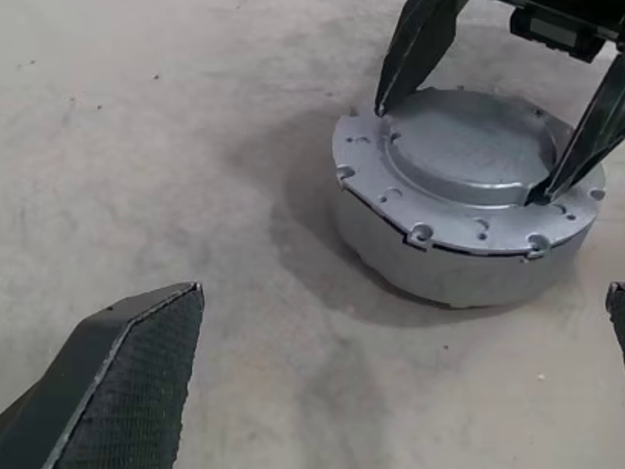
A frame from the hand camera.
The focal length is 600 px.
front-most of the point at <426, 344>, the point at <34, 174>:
the point at <426, 344>
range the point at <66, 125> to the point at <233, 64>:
83 mm
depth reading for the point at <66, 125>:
259 mm
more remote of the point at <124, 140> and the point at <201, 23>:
the point at <201, 23>
